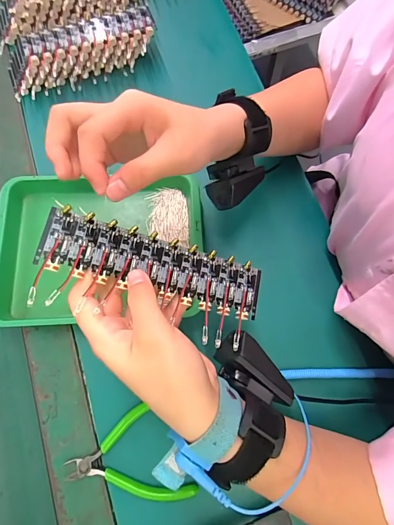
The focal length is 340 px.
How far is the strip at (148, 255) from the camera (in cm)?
24.0
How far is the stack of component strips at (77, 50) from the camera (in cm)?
42.5
